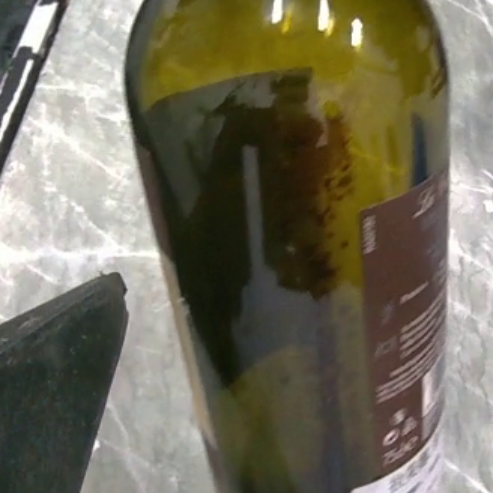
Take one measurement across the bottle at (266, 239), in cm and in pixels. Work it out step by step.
Physical size ≈ 6.5 cm
Endpoints: (158, 239), (447, 239)
Size in the image = 447 - 158 = 289 px
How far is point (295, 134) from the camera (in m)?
0.122
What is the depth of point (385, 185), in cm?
13.1
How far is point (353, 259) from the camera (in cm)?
13.4
